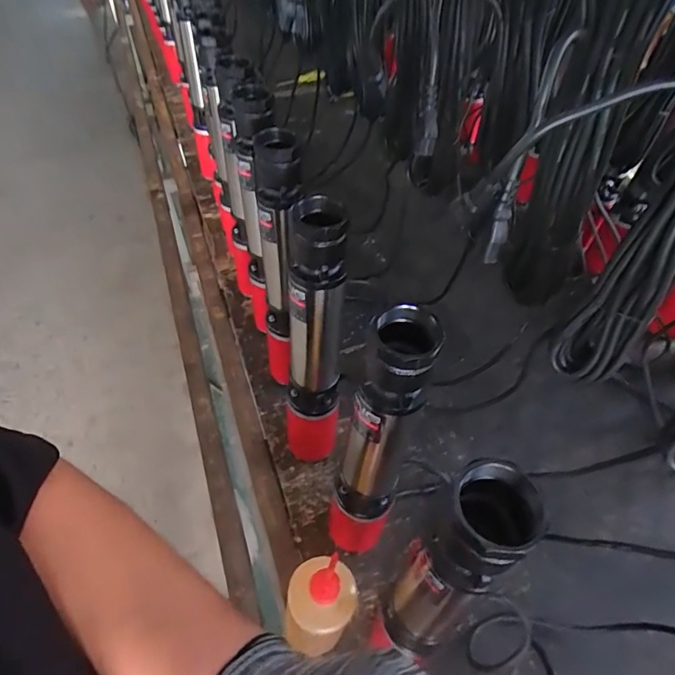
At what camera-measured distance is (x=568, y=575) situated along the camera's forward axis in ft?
2.176

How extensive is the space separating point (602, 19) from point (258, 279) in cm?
57.7

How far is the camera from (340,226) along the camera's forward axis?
441mm

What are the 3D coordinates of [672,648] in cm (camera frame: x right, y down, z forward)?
(42.5, 39.5, 60.1)

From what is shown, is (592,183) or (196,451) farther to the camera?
(196,451)

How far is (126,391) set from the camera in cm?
177.9

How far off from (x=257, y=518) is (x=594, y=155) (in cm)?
132.3

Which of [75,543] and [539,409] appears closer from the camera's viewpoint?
[75,543]

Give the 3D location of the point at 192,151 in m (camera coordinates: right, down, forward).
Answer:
(-0.419, -0.536, 1.363)

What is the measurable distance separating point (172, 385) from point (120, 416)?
0.221 m

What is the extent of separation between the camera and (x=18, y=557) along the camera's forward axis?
25.4 centimetres

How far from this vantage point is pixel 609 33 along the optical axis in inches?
12.47

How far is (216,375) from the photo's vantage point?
5.850 feet

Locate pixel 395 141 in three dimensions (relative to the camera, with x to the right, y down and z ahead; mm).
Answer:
(90, -303, 733)

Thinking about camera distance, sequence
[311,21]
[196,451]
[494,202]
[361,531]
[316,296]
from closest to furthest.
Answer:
[494,202] → [316,296] → [361,531] → [311,21] → [196,451]

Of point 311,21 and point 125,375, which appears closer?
point 311,21

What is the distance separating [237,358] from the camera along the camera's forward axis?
2.902ft

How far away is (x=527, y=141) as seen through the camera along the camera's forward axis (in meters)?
0.301

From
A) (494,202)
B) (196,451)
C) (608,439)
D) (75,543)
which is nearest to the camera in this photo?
(75,543)

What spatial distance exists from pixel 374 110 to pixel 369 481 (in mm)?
599

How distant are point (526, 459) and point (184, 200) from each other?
0.993 meters

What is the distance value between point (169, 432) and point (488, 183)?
1.663 metres

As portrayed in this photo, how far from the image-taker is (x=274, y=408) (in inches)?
31.82
